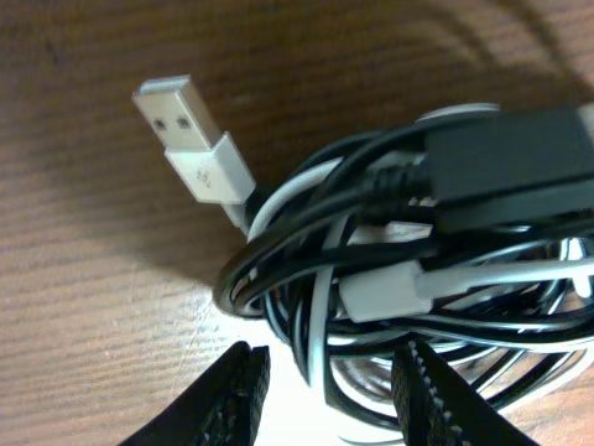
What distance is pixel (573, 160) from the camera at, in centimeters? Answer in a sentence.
Measured from the camera, pixel (573, 160) is 6.5 cm away.
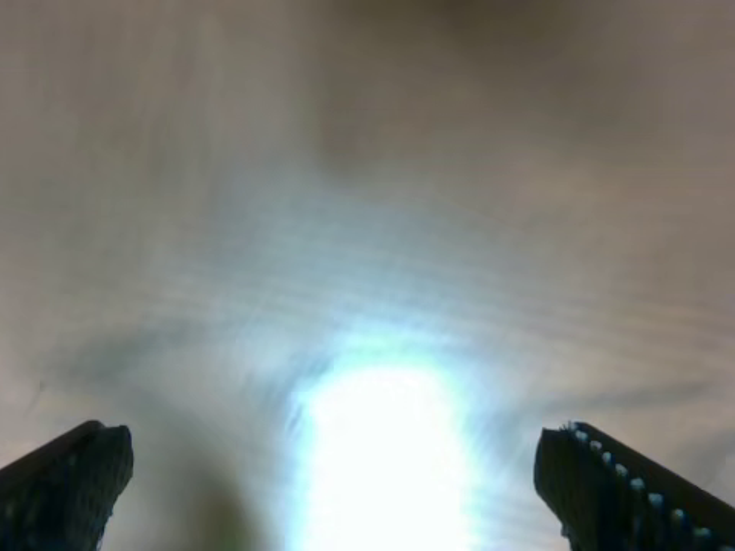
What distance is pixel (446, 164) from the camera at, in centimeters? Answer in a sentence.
Measured from the camera, pixel (446, 164) is 21.6 cm away.
